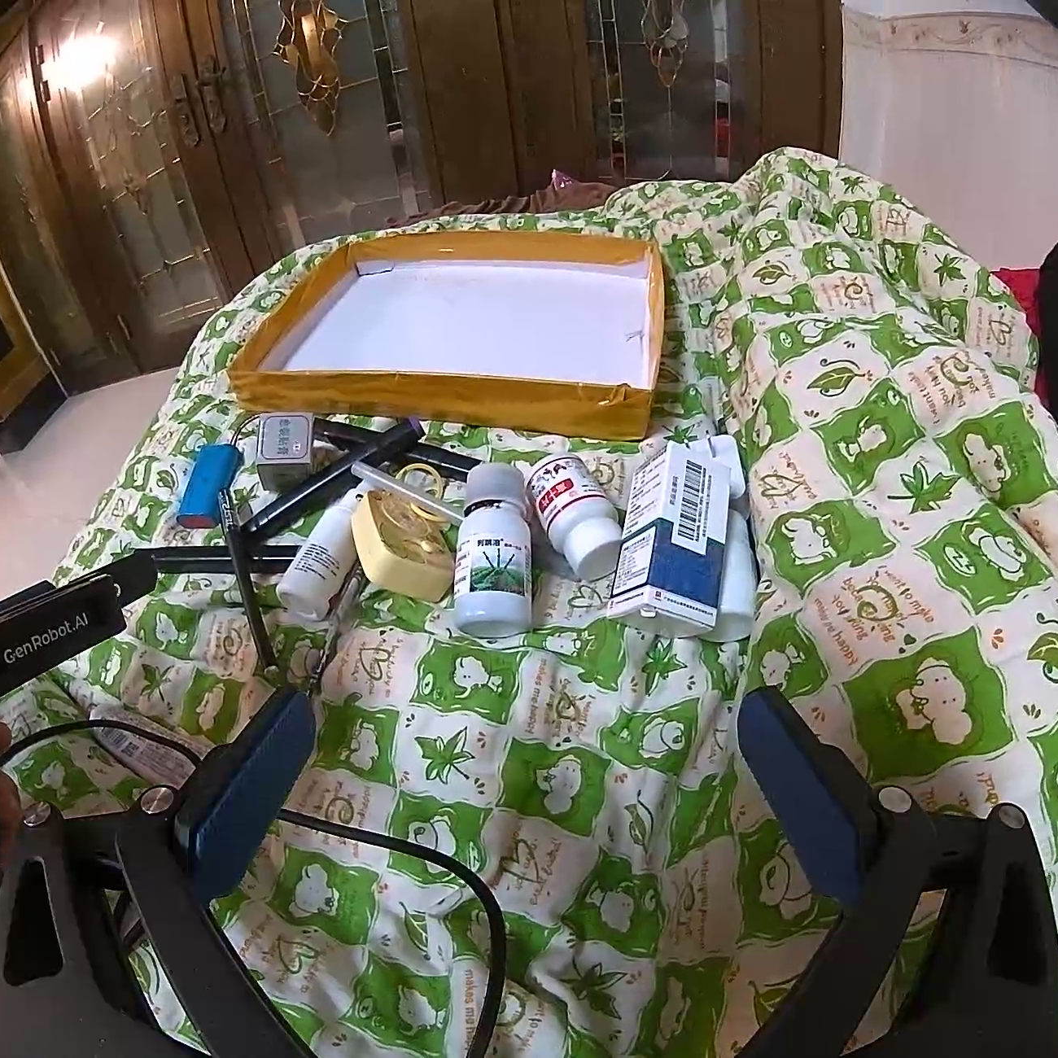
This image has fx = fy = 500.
Query: With the camera turned upside down around its lens axis, which side of the bottle located at (494, 545) would the blue battery located at (214, 472) be on, left or right?
Result: Right.
Query: Would the small grey box located at (281, 435) have to move leftward in the picture to reach its centre?
Result: No.
Query: If the wrist rolled 180 degrees so the camera is upside down, would the bottle located at (494, 545) show up to the left or right of the blue battery located at (214, 472)?
Result: Left.
Query: Suppose the left side of the image were blacked out. Would the small grey box located at (281, 435) be hidden?
Result: Yes.
